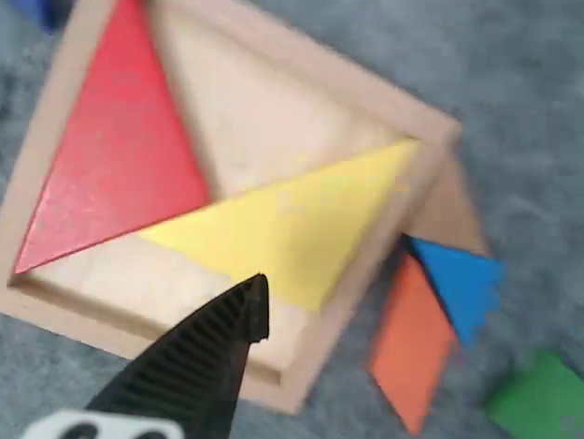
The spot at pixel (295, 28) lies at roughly 14 centimeters from the camera.
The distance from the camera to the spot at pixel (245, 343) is 11 centimeters.
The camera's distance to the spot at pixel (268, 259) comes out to 15 centimeters.
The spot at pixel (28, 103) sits 14 centimeters from the camera.
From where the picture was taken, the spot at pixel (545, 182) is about 16 centimeters away.
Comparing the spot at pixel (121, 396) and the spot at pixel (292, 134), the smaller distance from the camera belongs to the spot at pixel (121, 396).
